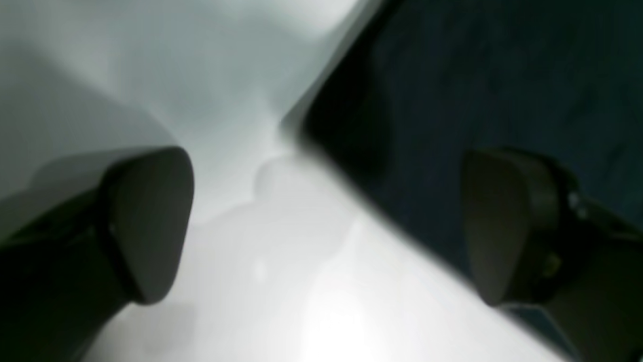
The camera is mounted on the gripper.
Q1. Between the surface at (289, 310) and the surface at (46, 8), which is at greater depth?
A1. the surface at (289, 310)

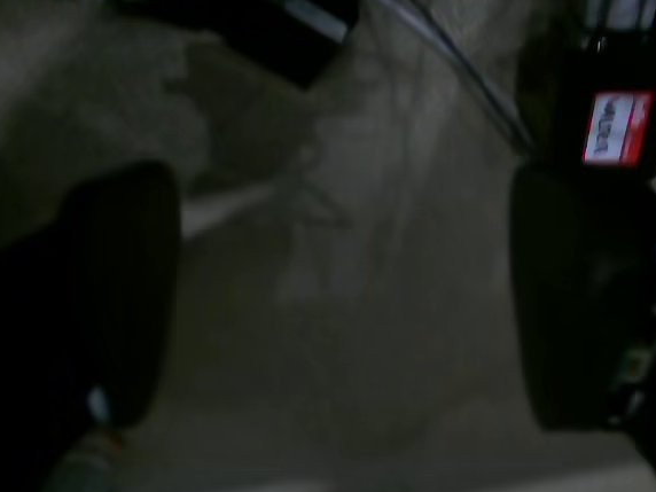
Q2. Between the surface at (362, 283) and the surface at (85, 79), which is at greater depth?
A2. the surface at (362, 283)

